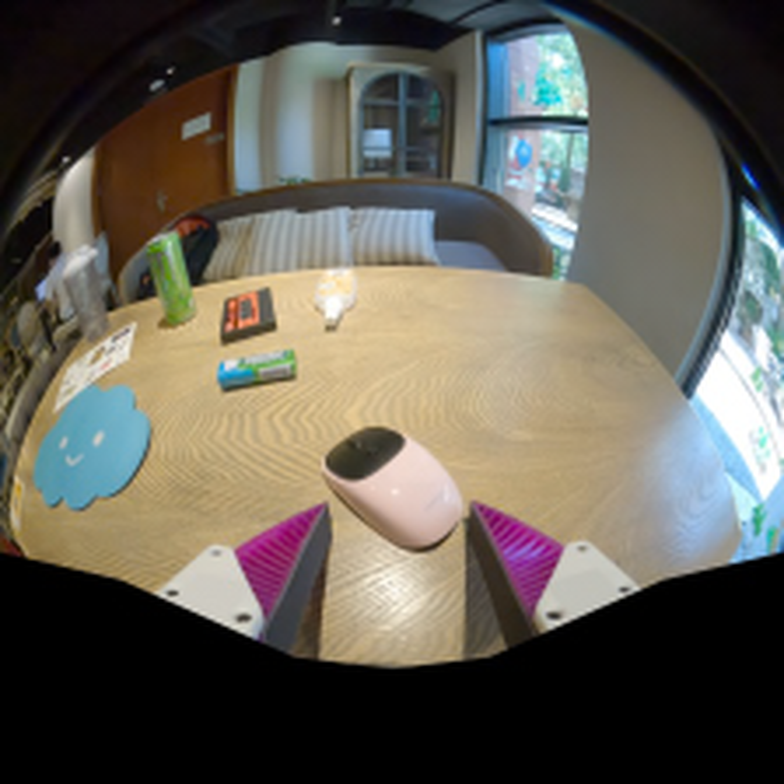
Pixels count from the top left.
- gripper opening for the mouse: 2.4 inches
